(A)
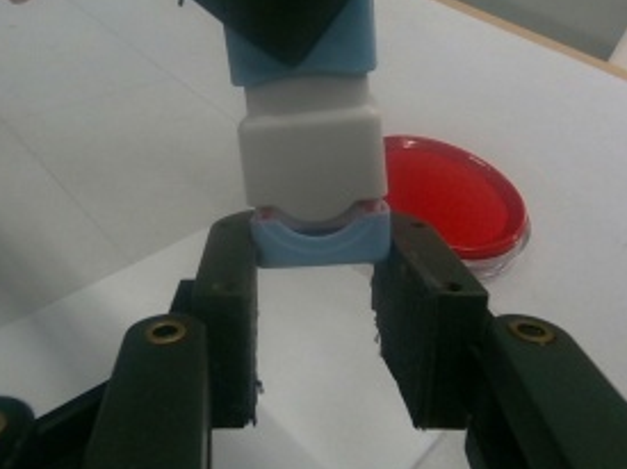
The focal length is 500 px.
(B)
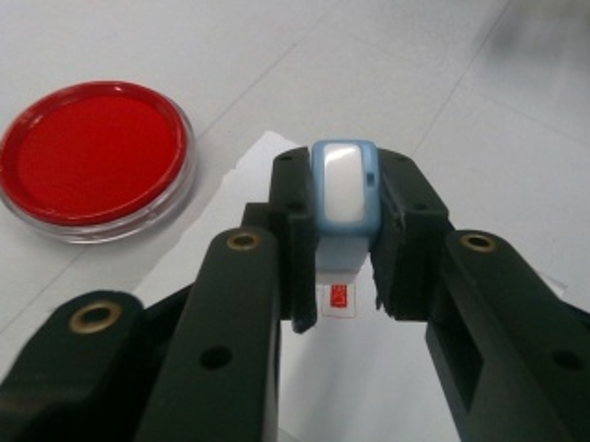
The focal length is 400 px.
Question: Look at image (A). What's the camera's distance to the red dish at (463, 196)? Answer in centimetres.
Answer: 21.2 centimeters

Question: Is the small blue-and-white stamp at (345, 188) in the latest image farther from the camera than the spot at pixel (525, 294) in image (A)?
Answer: No

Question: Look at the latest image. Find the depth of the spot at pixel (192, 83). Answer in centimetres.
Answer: 21.3 centimeters

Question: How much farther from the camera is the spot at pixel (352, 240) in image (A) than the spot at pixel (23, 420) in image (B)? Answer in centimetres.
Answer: 4.6 centimeters

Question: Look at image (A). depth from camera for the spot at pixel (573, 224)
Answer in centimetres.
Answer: 23.8 centimeters

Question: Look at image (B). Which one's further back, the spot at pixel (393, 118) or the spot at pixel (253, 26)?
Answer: The spot at pixel (253, 26)

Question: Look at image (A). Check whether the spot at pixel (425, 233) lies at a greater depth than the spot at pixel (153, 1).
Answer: No

